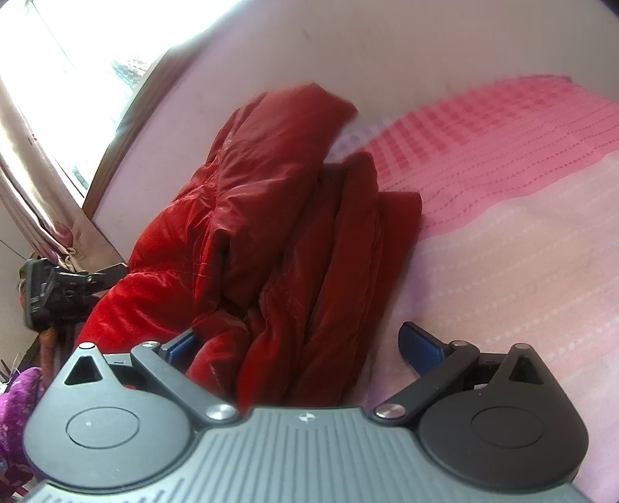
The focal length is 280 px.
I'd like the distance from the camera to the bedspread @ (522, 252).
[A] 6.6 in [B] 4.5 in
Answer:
B
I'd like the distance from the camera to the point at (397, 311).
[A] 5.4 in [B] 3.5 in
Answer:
A
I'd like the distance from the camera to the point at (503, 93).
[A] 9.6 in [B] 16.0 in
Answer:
A
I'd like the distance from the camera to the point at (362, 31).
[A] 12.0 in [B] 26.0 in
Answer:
A
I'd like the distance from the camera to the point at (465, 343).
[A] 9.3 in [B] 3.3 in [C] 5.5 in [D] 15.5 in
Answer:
B
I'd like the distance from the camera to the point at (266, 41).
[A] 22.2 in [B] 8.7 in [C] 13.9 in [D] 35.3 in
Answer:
C
